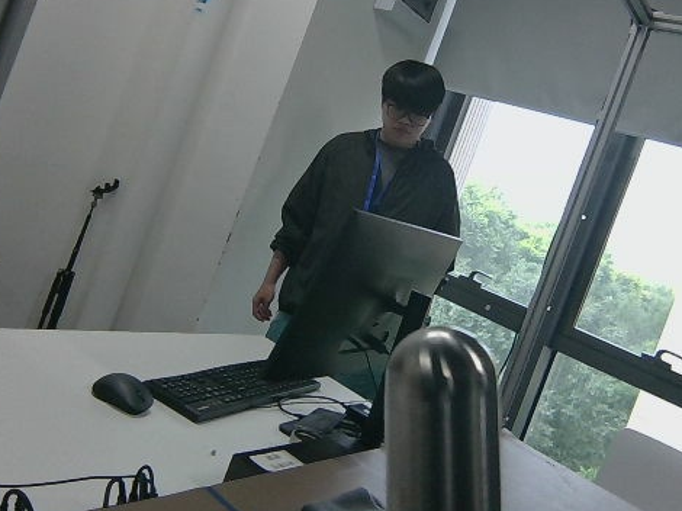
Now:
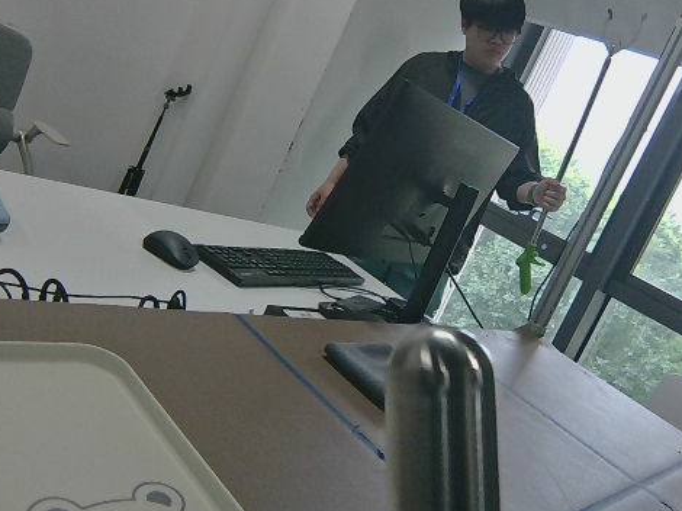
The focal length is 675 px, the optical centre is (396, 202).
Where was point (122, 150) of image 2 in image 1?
[50, 254]
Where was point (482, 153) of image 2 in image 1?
[429, 255]
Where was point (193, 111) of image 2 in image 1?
[123, 206]
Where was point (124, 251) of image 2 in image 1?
[74, 405]
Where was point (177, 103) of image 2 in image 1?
[105, 200]
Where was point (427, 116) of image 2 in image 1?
[375, 235]
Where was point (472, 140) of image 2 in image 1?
[418, 245]
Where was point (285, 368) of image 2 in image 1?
out of view
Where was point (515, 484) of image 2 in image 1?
out of view
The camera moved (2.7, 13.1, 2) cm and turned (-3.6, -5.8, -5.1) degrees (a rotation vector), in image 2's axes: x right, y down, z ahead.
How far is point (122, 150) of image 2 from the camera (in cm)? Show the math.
In image 1: (50, 254)
Lens distortion: small
Corrected for the turn = (50, 254) rotated by (3.6, 5.8, 5.1) degrees = (131, 184)
Disparity in y = 184 - 150 = 34 px
Pixels from centre = 184 - 202 = -18 px
Depth = (focal length * move down - pixels from centre * move ahead) / disparity = (675 * 13.1 - (-18) * 2) / 34 = (8842.5 - (-36)) / 34 = 8878.5 / 34 = 261.1 cm
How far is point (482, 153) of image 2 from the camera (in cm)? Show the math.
In image 1: (429, 255)
Lens distortion: small
Corrected for the turn = (429, 255) rotated by (3.6, 5.8, 5.1) degrees = (495, 219)
Disparity in y = 219 - 153 = 66 px
Pixels from centre = 219 - 202 = 17 px
Depth = (focal length * move down - pixels from centre * move ahead) / disparity = (675 * 13.1 - 17 * 2) / 66 = (8842.5 - 34) / 66 = 8808.5 / 66 = 133.5 cm
